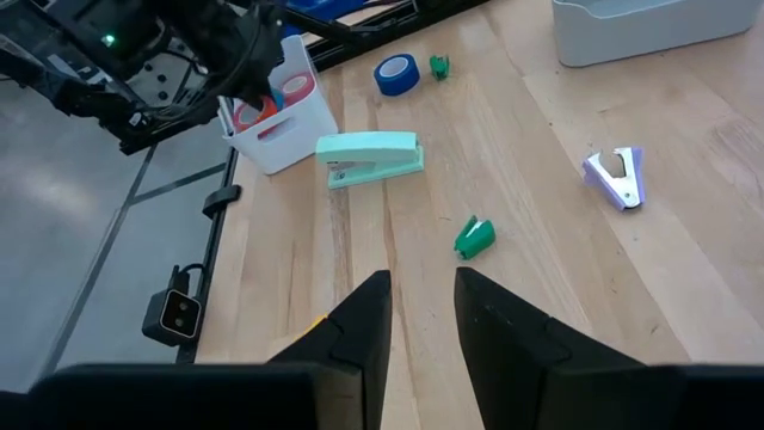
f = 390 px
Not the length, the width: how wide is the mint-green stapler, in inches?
Roughly 2.2 inches.
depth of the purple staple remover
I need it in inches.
Roughly 12.6 inches.
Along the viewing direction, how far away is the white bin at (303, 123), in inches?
Roughly 19.1 inches.
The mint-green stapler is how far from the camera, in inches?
Roughly 16.7 inches.
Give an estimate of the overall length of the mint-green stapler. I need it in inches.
Roughly 4.1 inches.
